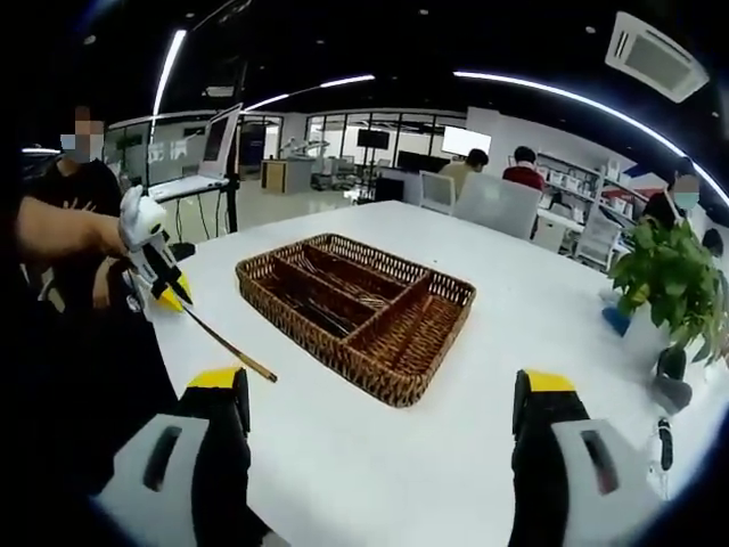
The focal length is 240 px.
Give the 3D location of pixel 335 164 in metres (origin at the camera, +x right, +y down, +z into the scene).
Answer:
(-0.923, -2.251, 4.935)

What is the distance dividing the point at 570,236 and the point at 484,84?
3.052 meters

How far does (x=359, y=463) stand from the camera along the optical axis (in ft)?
0.543

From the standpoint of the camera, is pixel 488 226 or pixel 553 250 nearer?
pixel 488 226

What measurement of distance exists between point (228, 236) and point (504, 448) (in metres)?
0.774

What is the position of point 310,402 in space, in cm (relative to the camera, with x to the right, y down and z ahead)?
(-7.2, 14.7, 22.2)

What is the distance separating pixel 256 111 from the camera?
4669 mm

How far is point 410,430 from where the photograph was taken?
208mm

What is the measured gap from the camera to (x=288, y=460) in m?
0.152

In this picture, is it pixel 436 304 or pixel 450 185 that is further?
pixel 450 185

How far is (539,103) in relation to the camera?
113.88 inches

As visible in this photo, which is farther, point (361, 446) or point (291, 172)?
point (291, 172)

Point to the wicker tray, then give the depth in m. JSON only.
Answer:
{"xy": [359, 313], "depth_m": 0.335}

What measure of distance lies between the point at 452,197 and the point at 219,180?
76.33 inches

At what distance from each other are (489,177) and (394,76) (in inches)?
146.22

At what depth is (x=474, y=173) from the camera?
1186mm

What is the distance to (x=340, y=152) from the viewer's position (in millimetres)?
5341

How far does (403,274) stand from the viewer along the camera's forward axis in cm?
47.4
